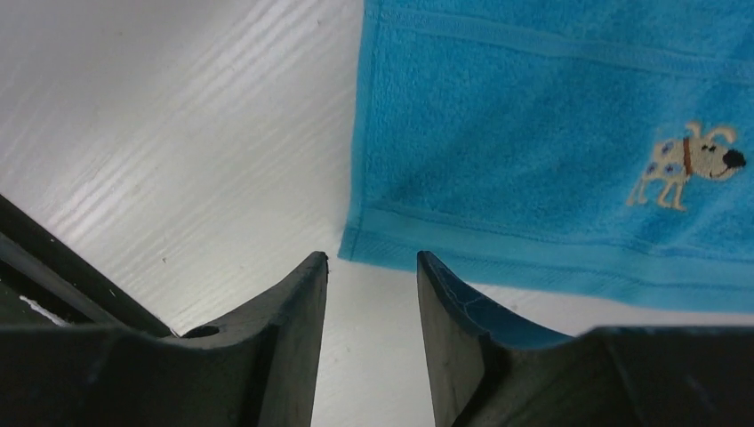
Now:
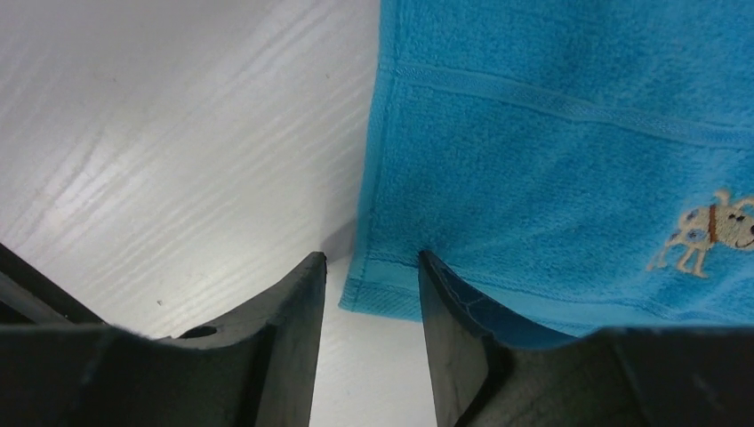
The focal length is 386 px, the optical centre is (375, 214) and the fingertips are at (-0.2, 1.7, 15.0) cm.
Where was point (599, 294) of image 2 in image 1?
[586, 233]
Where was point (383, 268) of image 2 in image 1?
[379, 217]
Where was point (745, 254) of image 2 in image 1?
[720, 184]
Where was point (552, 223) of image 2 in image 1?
[535, 162]
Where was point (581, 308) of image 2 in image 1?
[570, 250]
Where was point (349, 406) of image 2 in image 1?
[351, 363]
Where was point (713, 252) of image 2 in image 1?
[690, 184]
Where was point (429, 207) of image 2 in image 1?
[416, 148]
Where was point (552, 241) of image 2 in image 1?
[537, 181]
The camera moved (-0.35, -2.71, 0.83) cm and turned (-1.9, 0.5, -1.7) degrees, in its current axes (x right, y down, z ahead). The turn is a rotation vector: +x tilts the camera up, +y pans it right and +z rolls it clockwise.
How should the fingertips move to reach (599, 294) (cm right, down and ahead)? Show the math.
Match in image 1: (586, 233)
Lens distortion: small
Without the rotation = (586, 233) rotated by (1.9, -0.5, 1.7) degrees = (581, 226)
Parallax in y = 226 - 294 = -68 px
Pixels from centre = 226 - 214 = 12 px
Depth = (focal length * move down - pixels from centre * move ahead) / parallax = (386 * (-2.71) - 12 * 0.83) / (-68) = (-1046.06 - 9.96) / (-68) = -1056.02 / (-68) = 15.5 cm
Right of the camera ~ 9.1 cm
Down from the camera ~ 3.3 cm
Offset = (right, down, depth) - fingertips = (9.1, 3.3, 15.5) - (-0.2, 1.7, 15.0) = (9.3, 1.6, 0.5) cm
Is that point where the fingertips would close? no
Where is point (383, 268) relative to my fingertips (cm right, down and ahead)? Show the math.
Match in image 1: (379, 217)
Lens distortion: small
Without the rotation = (379, 217) rotated by (1.9, -0.5, 1.7) degrees = (376, 204)
Parallax in y = 204 - 268 = -64 px
Pixels from centre = 204 - 214 = -10 px
Depth = (focal length * move down - pixels from centre * move ahead) / parallax = (386 * (-2.71) - (-10) * 0.83) / (-64) = (-1046.06 - (-8.3)) / (-64) = -1037.76 / (-64) = 16.2 cm
Right of the camera = (x - centre x) * depth / focal length = (383 - 375) * 16.2 / 386 = 0.3 cm
Down from the camera = (y - centre y) * depth / focal length = (268 - 214) * 16.2 / 386 = 2.3 cm
Offset = (right, down, depth) - fingertips = (0.3, 2.3, 16.2) - (-0.2, 1.7, 15.0) = (0.5, 0.6, 1.2) cm
Is that point where the fingertips would close? maybe
